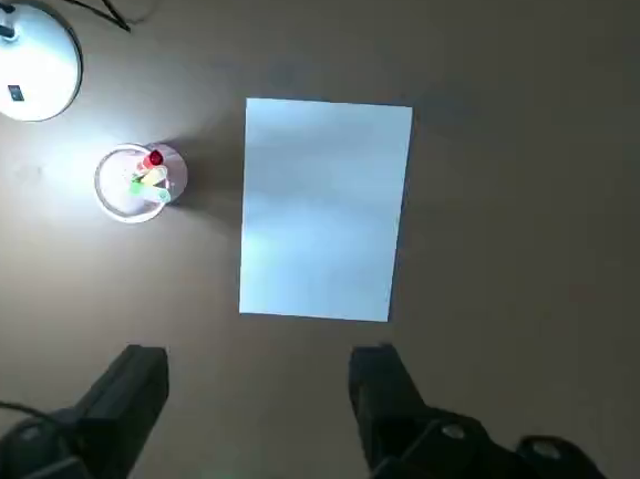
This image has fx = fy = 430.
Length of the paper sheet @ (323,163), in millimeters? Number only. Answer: 295
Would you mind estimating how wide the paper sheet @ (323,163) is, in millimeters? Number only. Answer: 208
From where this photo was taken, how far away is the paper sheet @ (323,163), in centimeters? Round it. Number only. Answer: 56
